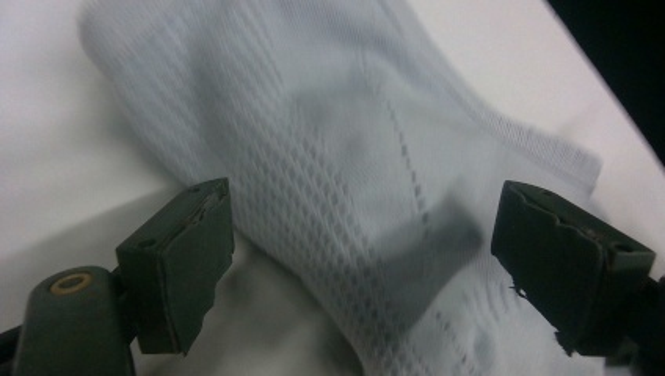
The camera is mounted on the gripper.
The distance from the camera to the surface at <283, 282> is twelve centimetres.
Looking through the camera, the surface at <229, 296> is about eleven centimetres away.
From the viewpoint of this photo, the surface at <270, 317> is twelve centimetres away.
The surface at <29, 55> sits eleven centimetres from the camera.
